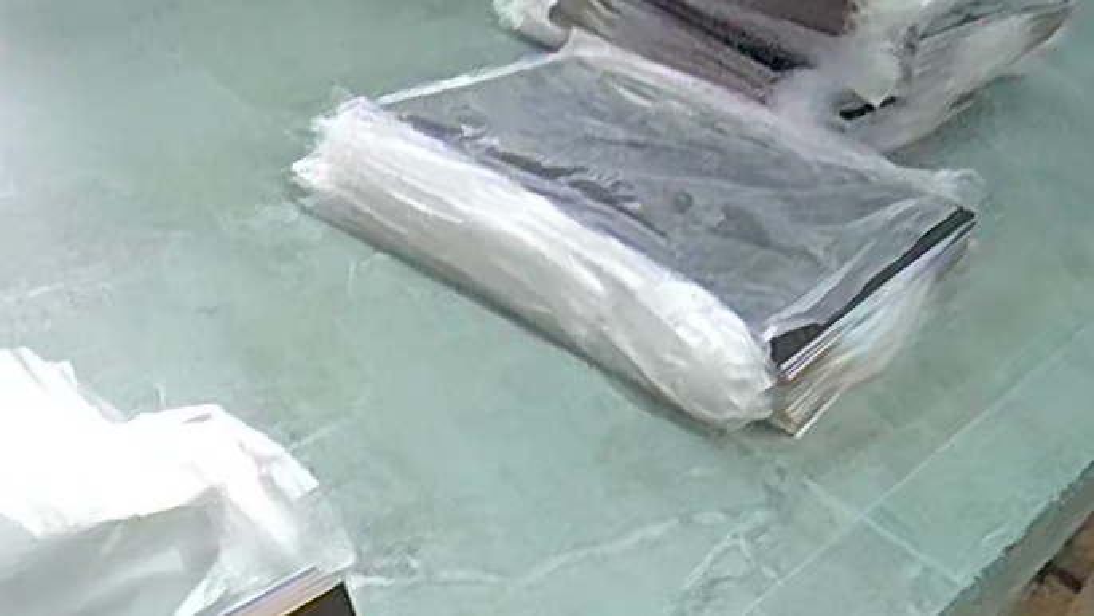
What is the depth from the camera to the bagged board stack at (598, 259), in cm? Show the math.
Edges: (355, 99), (873, 375)
True size across the line of sight ≈ 40.8 cm
Size in the image = √((873 − 355)² + (375 − 99)²) = 587 px
Focal length ≈ 1140 px
Depth = focal length × true size ÷ size in the image = 1140 × 40.8 ÷ 587 = 79.2 cm
